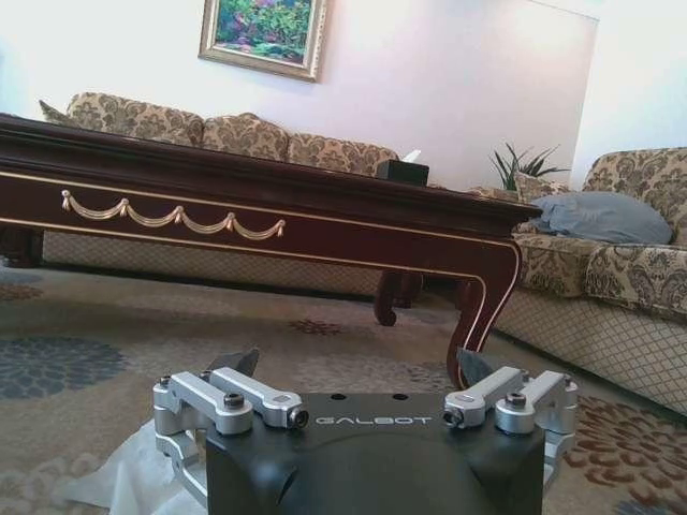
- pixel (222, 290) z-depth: 6.7 feet
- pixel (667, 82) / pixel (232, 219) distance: 10.5 feet
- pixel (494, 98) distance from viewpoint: 10.6 feet
